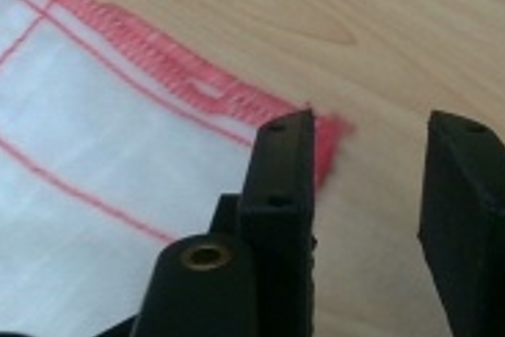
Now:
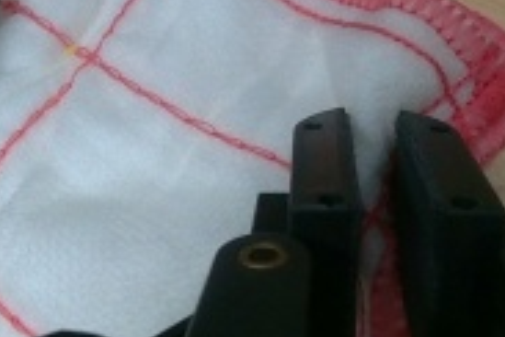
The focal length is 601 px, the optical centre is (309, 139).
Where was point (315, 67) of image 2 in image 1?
[143, 137]
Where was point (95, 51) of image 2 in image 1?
out of view
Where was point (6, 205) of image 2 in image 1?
out of view
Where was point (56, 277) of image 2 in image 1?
out of view
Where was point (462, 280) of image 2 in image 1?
on the gripper
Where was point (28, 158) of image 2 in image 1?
out of view
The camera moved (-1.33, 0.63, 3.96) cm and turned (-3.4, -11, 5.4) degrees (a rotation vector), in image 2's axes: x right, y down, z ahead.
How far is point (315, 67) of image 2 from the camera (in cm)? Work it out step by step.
Same point in image 1: (143, 137)
Lens distortion: small
Without the rotation = (143, 137) rotated by (3.4, 11, -5.4) degrees = (261, 112)
Disparity in x = 261 - 315 = -54 px
Pixels from centre = 261 - 309 = -48 px
Depth = (focal length * move right - pixels from centre * move ahead) / disparity = (601 * (-1.33) - (-48) * 3.96) / (-54) = (-799.33 - (-190.08)) / (-54) = -609.25 / (-54) = 11.3 cm
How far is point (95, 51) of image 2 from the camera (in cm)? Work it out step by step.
Same point in image 1: out of view, so can't triangulate
Depth ≈ 11.6 cm
